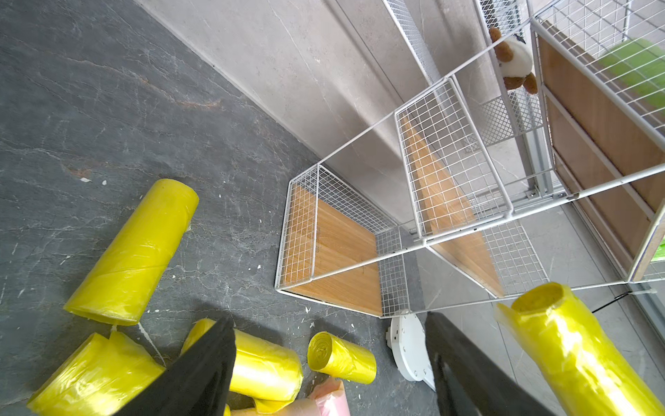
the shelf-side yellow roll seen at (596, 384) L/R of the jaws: right
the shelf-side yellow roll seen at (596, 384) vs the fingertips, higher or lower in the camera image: lower
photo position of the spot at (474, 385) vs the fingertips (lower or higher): lower
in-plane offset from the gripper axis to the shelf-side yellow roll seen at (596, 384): 18.1 cm to the right and 9.0 cm down
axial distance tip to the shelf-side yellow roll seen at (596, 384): 2.6 cm
